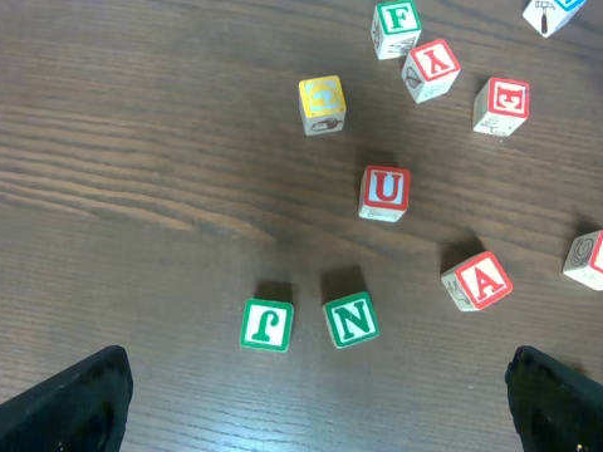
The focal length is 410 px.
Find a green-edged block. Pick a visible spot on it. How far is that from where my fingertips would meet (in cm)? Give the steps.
Where the fingertips would meet: at (311, 371), depth: about 9.5 cm
Green-edged block: at (353, 325), depth: about 25.6 cm
Ahead = object depth - fingertip depth = 25.6 - 9.5 = 16.1 cm
Right of the fingertips: about 2.5 cm
Down from the fingertips: about 2.8 cm
Straight-line distance = sqrt(ahead^2 + right^2 + down^2) = sqrt(16.1^2 + 2.5^2 + 2.8^2) = 16.5 cm
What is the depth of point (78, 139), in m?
0.32
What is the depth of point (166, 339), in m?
0.28
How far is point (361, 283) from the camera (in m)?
0.29
